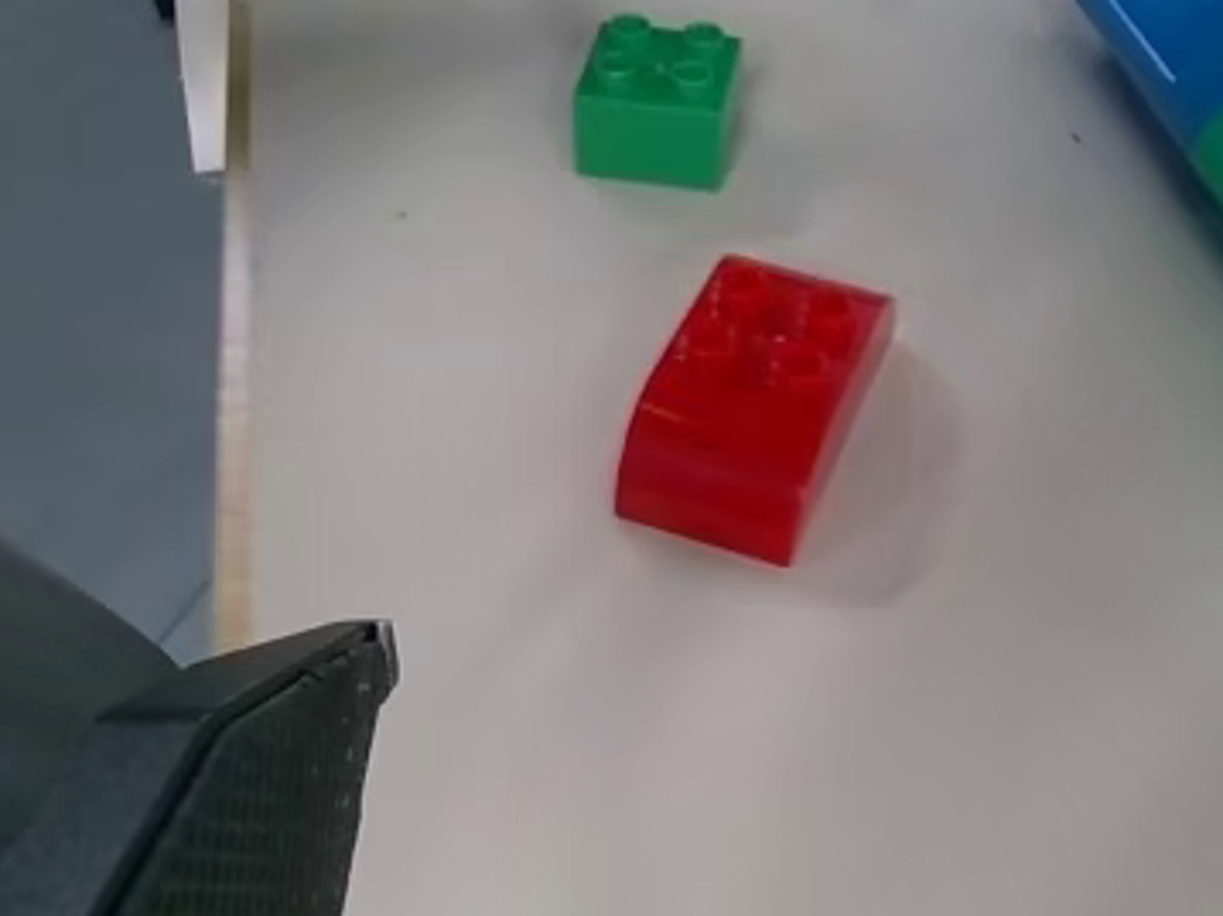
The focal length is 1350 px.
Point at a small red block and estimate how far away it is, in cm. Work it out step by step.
Position in the image: (743, 415)
Endpoints: (658, 364), (839, 444)
Size in the image = √((839 - 658)² + (444 - 364)²) = 198 px
Actual size ≈ 3.2 cm
Depth = focal length · actual size / size in the image = 1350 · 3.2 / 198 = 21.8 cm
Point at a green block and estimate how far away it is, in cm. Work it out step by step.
Position in the image: (661, 90)
Endpoints: (645, 182), (664, 30)
Size in the image = √((664 - 645)² + (182 - 30)²) = 153 px
Actual size ≈ 3.3 cm
Depth = focal length · actual size / size in the image = 1350 · 3.3 / 153 = 29.1 cm
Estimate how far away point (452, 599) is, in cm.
21.8
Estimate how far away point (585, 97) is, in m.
0.27
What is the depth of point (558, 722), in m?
0.21
